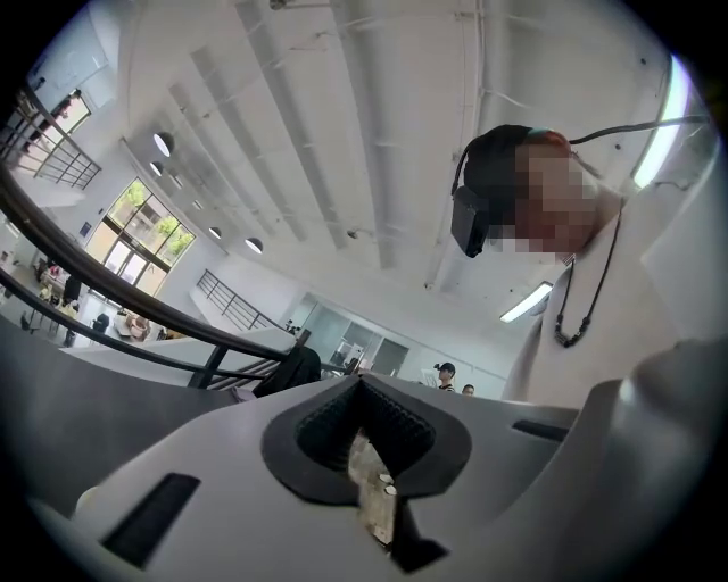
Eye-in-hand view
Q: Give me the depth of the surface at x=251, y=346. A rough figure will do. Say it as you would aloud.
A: Eight hundred twenty-six millimetres
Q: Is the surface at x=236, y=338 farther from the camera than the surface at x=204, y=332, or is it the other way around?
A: The surface at x=236, y=338
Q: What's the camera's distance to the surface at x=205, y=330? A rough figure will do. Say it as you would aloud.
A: Five hundred sixty-three millimetres
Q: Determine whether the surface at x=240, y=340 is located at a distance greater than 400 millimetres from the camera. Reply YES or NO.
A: YES
